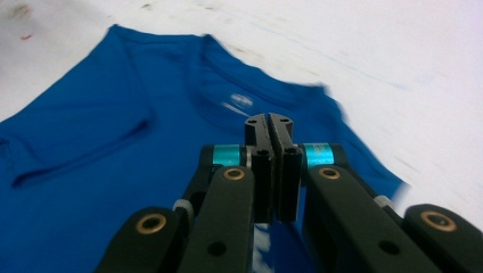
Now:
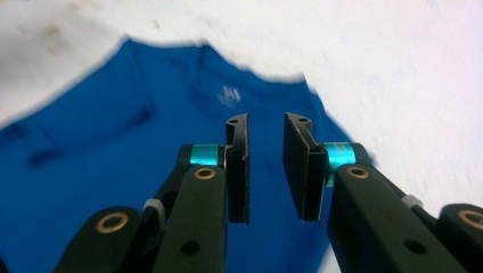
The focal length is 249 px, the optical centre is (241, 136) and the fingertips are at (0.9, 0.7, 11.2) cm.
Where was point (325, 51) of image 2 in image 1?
[343, 48]
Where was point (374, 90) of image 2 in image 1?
[398, 97]
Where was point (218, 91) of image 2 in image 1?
[225, 95]
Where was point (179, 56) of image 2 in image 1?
[178, 50]
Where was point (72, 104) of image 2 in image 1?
[54, 108]
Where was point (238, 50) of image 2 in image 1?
[245, 44]
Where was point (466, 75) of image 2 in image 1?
out of view
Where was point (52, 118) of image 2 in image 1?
[33, 127]
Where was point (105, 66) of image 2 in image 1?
[89, 57]
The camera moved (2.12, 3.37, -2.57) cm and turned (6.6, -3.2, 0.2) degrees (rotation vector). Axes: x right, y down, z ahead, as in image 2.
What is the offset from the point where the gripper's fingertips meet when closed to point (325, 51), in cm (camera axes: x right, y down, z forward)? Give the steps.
Same point in image 1: (343, 48)
Lens distortion: small
With the camera's turn undone = (343, 48) rotated by (-6.6, 3.2, -0.2) degrees = (356, 77)
Parallax in x = 356 - 325 = 31 px
Pixels from centre = 356 - 241 = 115 px
Depth = (focal length * move right - pixels from centre * move ahead) / parallax = (249 * 2.12 - 115 * (-2.57)) / 31 = (527.88 - (-295.55)) / 31 = 823.43 / 31 = 26.6 cm
Right of the camera = (x - centre x) * depth / focal length = (325 - 241) * 26.6 / 249 = 9.0 cm
Down from the camera = (y - centre y) * depth / focal length = (51 - 136) * 26.6 / 249 = -9.1 cm
Offset = (right, down, depth) - fingertips = (9.0, -9.1, 26.6) - (0.9, 0.7, 11.2) = (8.1, -9.8, 15.4) cm
Between the fingers? no
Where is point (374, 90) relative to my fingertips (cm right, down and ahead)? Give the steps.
Same point in image 1: (398, 97)
Lens distortion: small
With the camera's turn undone = (398, 97) rotated by (-6.6, 3.2, -0.2) degrees = (416, 124)
Parallax in x = 416 - 374 = 42 px
Pixels from centre = 416 - 241 = 175 px
Depth = (focal length * move right - pixels from centre * move ahead) / parallax = (249 * 2.12 - 175 * (-2.57)) / 42 = (527.88 - (-449.75)) / 42 = 977.63 / 42 = 23.3 cm
Right of the camera: about 12.6 cm
Down from the camera: about -4.3 cm
Offset = (right, down, depth) - fingertips = (12.6, -4.3, 23.3) - (0.9, 0.7, 11.2) = (11.7, -5.0, 12.1) cm
Between the fingers? no
